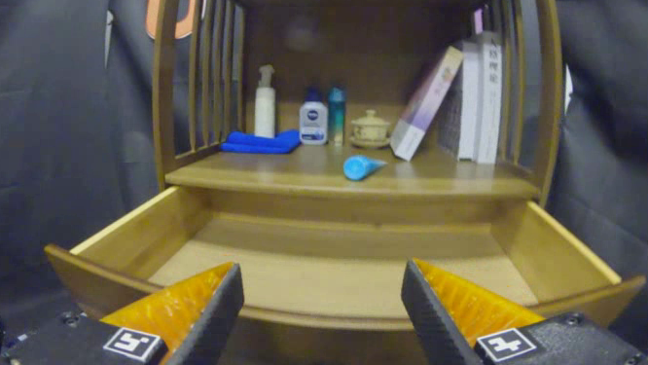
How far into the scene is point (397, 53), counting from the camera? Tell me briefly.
Around 63.4 cm.

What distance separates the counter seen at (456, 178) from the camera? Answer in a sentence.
Its depth is about 43.2 cm.

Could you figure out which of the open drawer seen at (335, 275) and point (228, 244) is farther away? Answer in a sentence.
Point (228, 244) is further away.

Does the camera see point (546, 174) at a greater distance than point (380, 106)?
No.

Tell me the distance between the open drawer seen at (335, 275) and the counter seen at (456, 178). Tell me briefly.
Roughly 23.3 cm in a straight line.

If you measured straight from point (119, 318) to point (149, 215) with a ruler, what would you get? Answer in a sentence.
It comes to 29.8 cm.

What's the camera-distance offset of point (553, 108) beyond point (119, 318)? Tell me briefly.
About 23.1 cm.

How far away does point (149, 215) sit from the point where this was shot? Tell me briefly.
Somewhere near 34.5 cm.

